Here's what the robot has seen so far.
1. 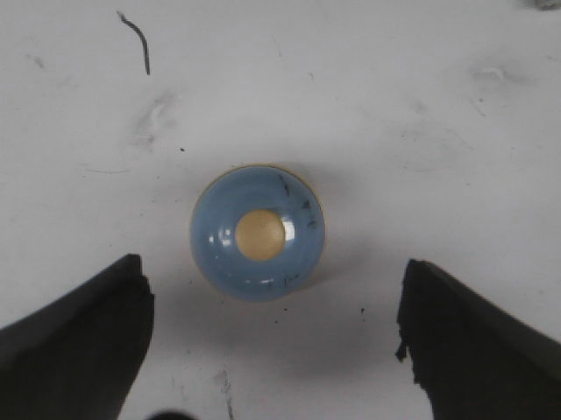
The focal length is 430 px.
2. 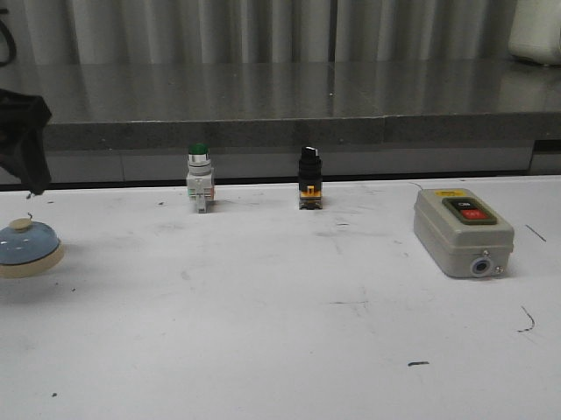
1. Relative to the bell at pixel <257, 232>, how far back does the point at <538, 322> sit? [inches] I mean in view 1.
~1.7 inches
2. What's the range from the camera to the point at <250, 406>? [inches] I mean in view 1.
~7.8 inches
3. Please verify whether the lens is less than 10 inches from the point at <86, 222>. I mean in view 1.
yes
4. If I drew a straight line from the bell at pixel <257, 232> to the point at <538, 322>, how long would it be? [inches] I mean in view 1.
~5.9 inches
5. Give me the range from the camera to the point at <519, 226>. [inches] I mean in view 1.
~8.4 inches
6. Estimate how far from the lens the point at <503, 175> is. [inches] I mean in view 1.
~8.5 inches
